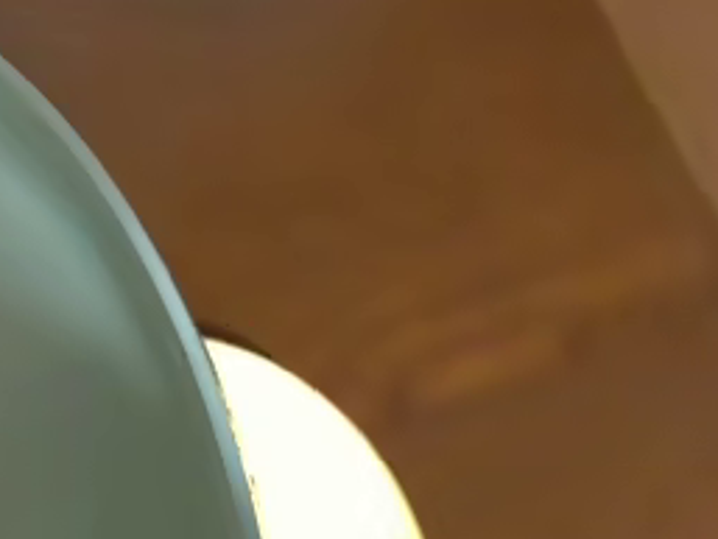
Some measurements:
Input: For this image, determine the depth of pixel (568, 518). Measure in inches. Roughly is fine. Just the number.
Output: 15
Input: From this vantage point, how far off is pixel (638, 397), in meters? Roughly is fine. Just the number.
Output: 0.45
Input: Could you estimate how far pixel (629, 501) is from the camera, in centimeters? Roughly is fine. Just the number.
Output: 42
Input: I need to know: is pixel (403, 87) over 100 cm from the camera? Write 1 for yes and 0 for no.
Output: 0
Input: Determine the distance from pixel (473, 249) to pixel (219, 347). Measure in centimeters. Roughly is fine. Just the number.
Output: 16
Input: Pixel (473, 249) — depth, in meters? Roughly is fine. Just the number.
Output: 0.44
